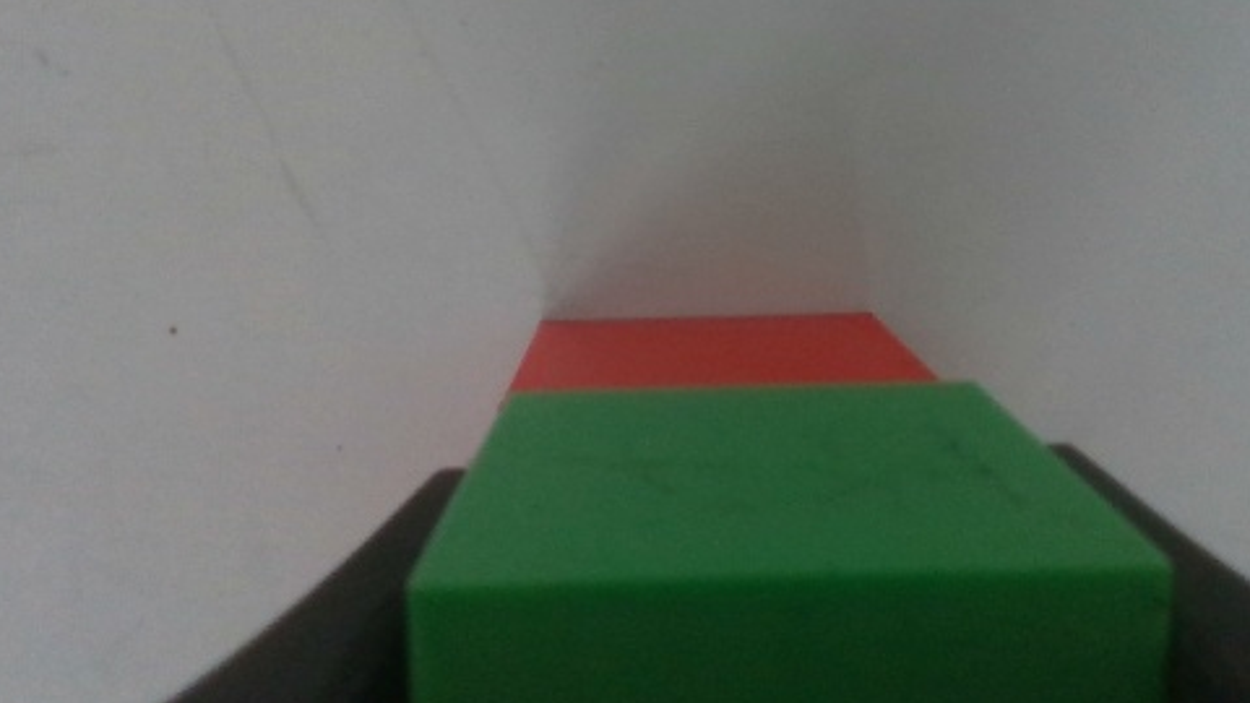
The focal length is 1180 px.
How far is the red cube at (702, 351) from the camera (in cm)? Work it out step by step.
Actual span ≈ 5.3 cm
Opposite edges: (526, 356), (906, 347)
Span in the image = √((906 − 526)² + (356 − 347)²) = 380 px
Distance = focal length × actual span / span in the image = 1180 × 5.3 / 380 = 16.5 cm
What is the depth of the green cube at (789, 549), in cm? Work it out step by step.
Actual span ≈ 5.6 cm
Opposite edges: (425, 549), (1157, 549)
Span in the image = 1157 − 425 = 732 px
Distance = focal length × actual span / span in the image = 1180 × 5.6 / 732 = 9.0 cm
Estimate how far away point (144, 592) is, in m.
0.176
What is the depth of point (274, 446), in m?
0.174
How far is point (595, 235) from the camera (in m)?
0.172
